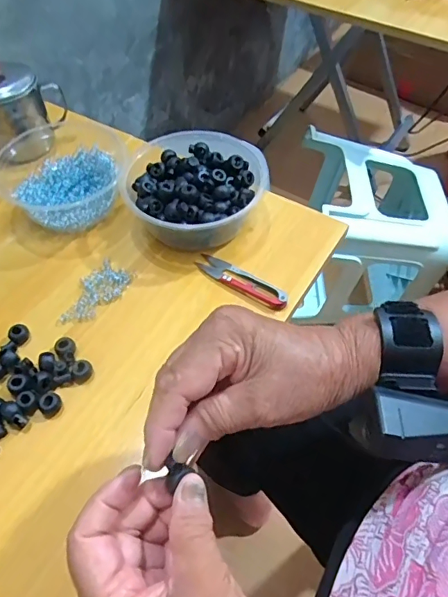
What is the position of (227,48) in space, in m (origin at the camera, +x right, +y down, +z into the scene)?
(0.009, -0.590, 1.120)

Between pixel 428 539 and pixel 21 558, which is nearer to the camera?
pixel 428 539

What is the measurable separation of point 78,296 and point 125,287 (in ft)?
0.150

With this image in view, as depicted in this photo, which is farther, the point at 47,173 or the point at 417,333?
the point at 47,173

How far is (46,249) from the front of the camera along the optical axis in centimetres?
49.4

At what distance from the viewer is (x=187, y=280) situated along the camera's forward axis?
18.27 inches

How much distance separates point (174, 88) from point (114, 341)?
2.679 ft

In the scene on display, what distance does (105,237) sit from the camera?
0.494 m

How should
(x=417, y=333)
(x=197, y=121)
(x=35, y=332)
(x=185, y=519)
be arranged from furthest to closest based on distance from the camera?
(x=197, y=121) > (x=35, y=332) > (x=417, y=333) > (x=185, y=519)

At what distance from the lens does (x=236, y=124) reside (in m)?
1.308

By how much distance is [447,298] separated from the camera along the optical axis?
0.952ft

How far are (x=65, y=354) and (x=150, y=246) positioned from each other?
141mm

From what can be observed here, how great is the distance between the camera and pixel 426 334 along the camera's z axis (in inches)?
10.68

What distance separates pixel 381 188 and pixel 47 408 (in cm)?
111.7

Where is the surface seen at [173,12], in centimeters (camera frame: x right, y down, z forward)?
(-10.2, -58.2, 96.5)

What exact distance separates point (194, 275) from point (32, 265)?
167 millimetres

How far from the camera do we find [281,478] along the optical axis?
0.433 meters

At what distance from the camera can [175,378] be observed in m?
0.250

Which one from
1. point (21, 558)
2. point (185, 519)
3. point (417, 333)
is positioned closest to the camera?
point (185, 519)

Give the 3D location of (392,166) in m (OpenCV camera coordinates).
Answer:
(0.331, -0.260, 0.934)

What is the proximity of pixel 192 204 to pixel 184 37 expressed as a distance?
0.742 m

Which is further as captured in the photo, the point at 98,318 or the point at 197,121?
the point at 197,121

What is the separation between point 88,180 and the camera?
1.668 feet
